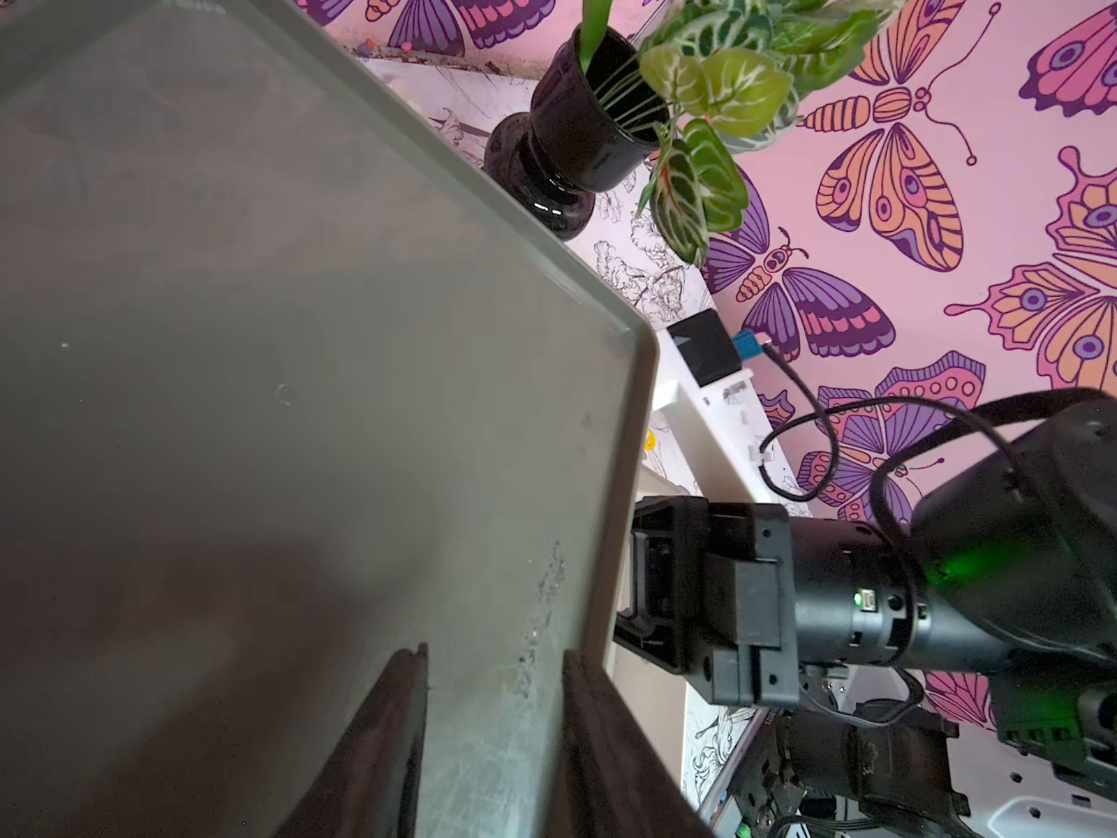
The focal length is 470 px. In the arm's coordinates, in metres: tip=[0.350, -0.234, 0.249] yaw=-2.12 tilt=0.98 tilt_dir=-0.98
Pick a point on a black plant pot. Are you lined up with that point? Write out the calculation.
Black plant pot: pixel (559, 155)
Going straight down, the gripper lands at: (436, 664)
Offset right in the image: about 0.110 m
Offset up in the image: about 0.296 m
Image right, in the arm's axes = (cos(yaw), sin(yaw)) = (cos(-2.12), sin(-2.12)) = (-0.522, -0.853)
Image up, in the arm's axes = (-sin(yaw), cos(yaw)) = (0.853, -0.522)
Move = offset right * image right + offset up * image up = 0.110 * (-0.522, -0.853) + 0.296 * (0.853, -0.522) = (0.195, -0.248) m
Goal = tip + move = (0.350, -0.234) + (0.195, -0.248) = (0.545, -0.482) m
Distance to move = sqrt(0.195^2 + (-0.248)^2) = 0.315 m
Lined up (within 0.02 m)? 0.315 >= 0.02, so no
